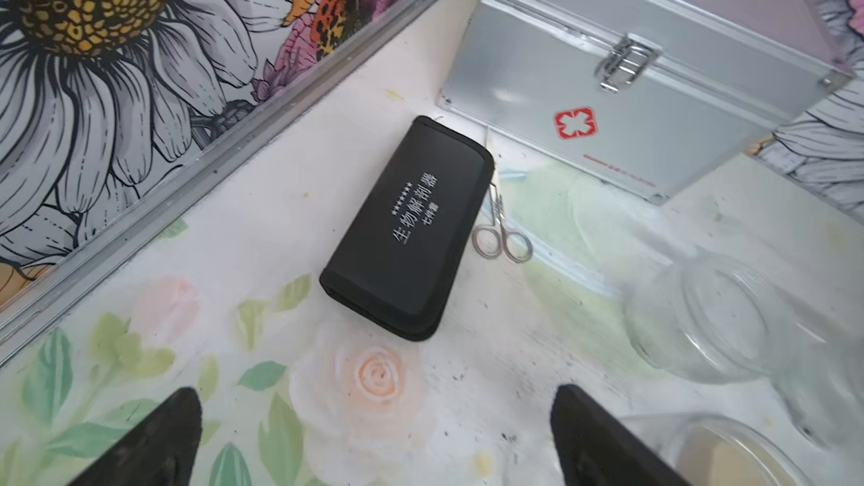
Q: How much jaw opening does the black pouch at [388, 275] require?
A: The black pouch at [388, 275] measures 8.1 cm across.
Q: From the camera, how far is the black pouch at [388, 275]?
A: The distance between the lens and the black pouch at [388, 275] is 25.2 cm.
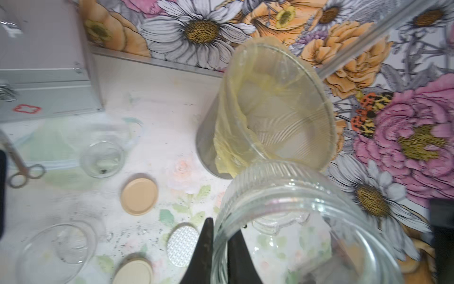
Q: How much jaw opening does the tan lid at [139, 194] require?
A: The tan lid at [139, 194] measures 7.8 cm across.
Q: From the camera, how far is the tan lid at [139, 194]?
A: The distance between the lens and the tan lid at [139, 194] is 38.4 cm.
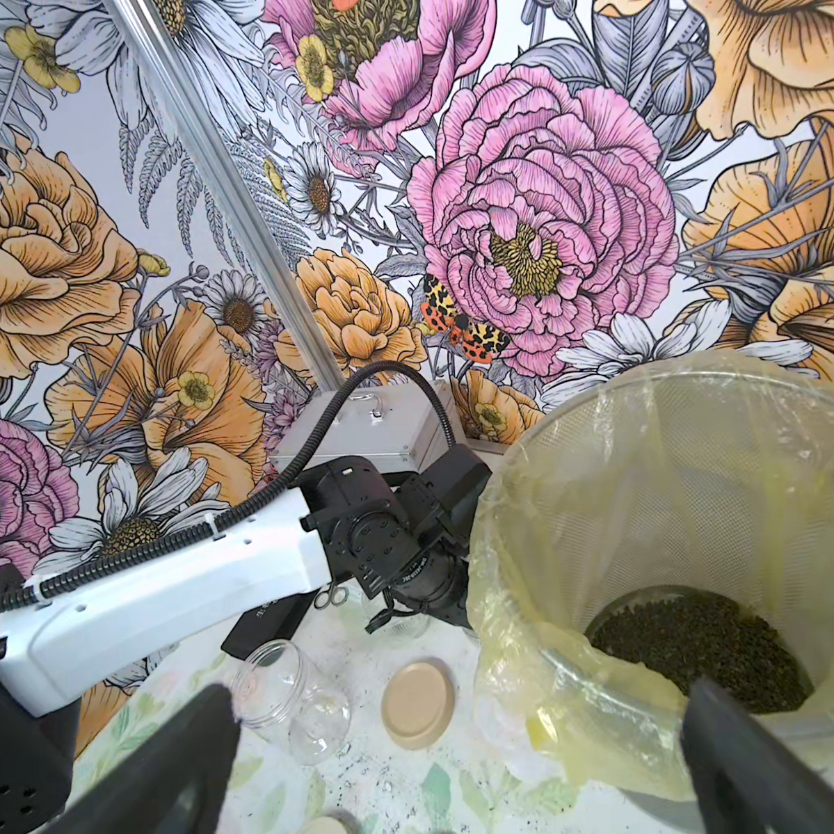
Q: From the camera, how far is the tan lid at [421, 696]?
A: The distance between the lens and the tan lid at [421, 696] is 52.9 cm.
